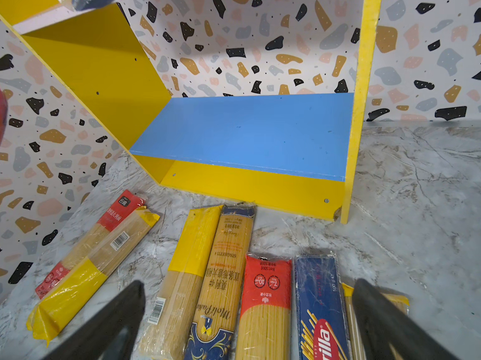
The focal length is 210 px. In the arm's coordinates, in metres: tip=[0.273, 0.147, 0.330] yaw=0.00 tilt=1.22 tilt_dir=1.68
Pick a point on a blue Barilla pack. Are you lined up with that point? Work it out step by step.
Blue Barilla pack: pixel (323, 341)
Going straight down, the gripper lands at: (303, 347)
Gap right in the picture: about 0.029 m
Gap up in the picture: about 0.005 m
Picture right, in the arm's axes = (cos(yaw), sin(yaw)) = (cos(0.00), sin(0.00)) = (1.000, 0.000)
Picture up, in the arm's axes = (-sin(yaw), cos(yaw)) = (0.000, 1.000)
Move = gap right * picture right + gap up * picture up = 0.029 * (1.000, 0.000) + 0.005 * (0.000, 1.000) = (0.029, 0.005) m
New position = tip + move = (0.273, 0.147) + (0.029, 0.005) = (0.302, 0.152) m
Length of the move = sqrt(0.029^2 + 0.005^2) = 0.029 m
Lined up (within 0.02 m)? 0.029 >= 0.02, so no
